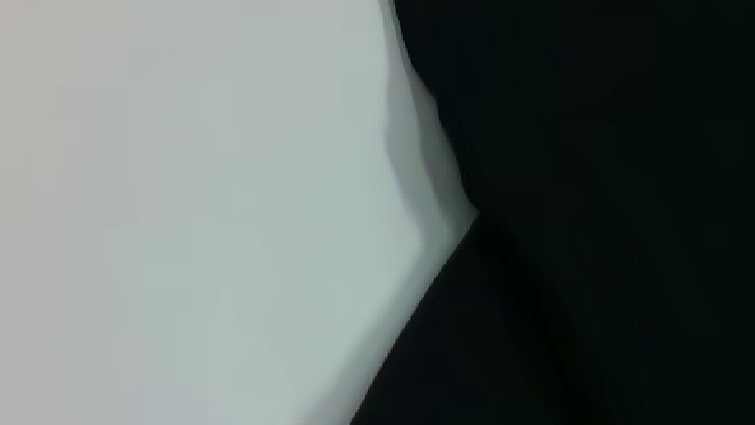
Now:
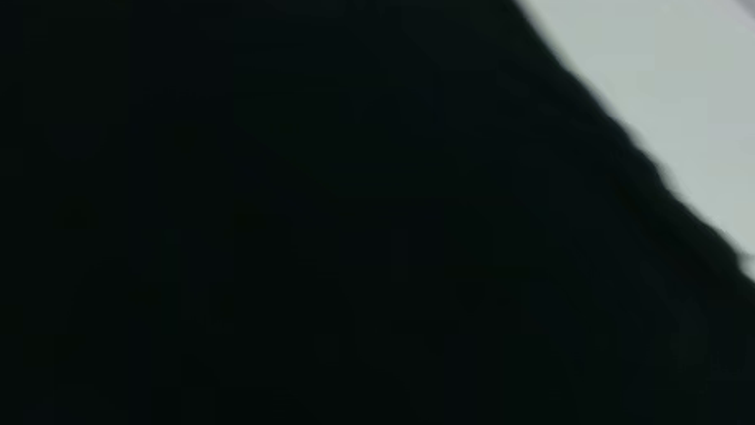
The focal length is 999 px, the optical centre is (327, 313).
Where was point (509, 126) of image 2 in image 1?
out of view
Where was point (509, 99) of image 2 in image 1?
out of view
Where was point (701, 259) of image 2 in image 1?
out of view
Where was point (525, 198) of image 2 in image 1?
out of view
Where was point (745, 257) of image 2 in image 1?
out of view
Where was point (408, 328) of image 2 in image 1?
out of view
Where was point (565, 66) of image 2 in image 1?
out of view
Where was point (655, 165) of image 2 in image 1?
out of view
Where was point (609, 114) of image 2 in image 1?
out of view
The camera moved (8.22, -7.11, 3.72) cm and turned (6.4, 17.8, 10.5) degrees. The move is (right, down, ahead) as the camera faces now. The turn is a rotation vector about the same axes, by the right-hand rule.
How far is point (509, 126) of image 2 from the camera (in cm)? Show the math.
Same point in image 1: out of view, so can't triangulate
Depth by eye ≈ 57.9 cm
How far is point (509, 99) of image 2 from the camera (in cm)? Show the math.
Same point in image 1: out of view, so can't triangulate
Depth by eye ≈ 60.4 cm
